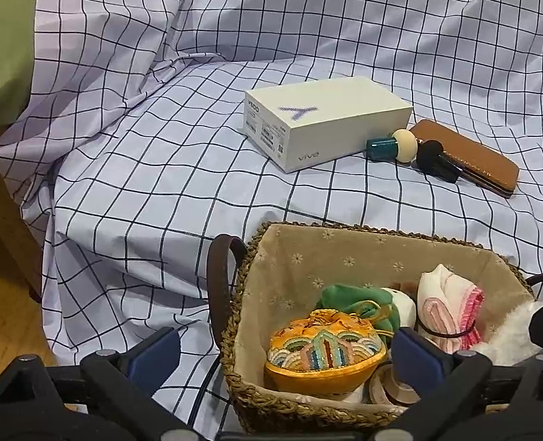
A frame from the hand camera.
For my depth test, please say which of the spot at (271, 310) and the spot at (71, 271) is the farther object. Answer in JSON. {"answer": "spot at (71, 271)"}
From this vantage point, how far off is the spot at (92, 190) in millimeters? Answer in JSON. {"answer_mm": 336}
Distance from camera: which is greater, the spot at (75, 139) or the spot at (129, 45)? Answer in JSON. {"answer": "spot at (129, 45)"}
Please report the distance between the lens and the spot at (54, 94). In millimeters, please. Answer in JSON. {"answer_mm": 357}
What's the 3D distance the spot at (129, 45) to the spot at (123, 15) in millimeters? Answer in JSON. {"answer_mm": 49}
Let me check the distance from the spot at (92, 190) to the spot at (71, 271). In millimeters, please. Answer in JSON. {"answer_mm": 86}
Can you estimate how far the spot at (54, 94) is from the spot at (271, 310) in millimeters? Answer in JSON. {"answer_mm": 349}
